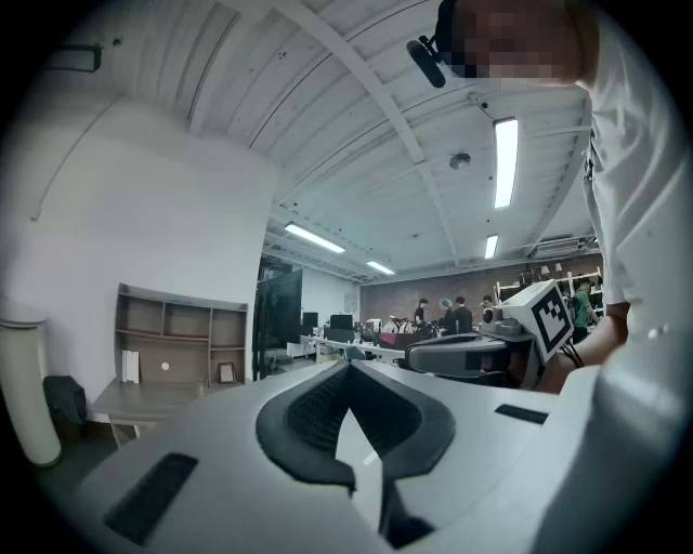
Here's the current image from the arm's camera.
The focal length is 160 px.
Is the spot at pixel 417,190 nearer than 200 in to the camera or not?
yes
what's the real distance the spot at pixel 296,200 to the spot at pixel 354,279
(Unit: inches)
Just about 127.1 in.
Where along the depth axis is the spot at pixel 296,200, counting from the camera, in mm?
2316 mm or so.
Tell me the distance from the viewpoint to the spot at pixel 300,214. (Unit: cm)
It's 267.8 cm away.
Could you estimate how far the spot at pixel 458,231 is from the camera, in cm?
It's roughly 283.1 cm from the lens.
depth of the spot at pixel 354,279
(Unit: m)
It's about 5.096 m away.
